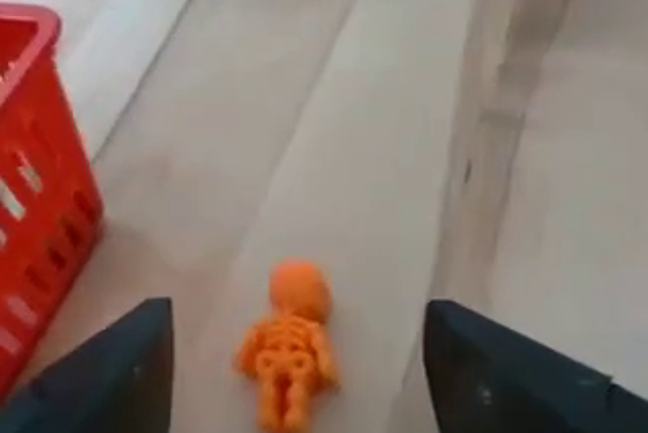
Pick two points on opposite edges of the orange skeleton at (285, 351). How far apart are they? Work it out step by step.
Physical size ≈ 2.0 cm
Edge pixels: (236, 356), (331, 348)
Apparent size = √((331 - 236)² + (356 - 348)²) = 95 px
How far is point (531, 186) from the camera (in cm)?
14.3
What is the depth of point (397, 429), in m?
0.123
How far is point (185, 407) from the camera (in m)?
0.137
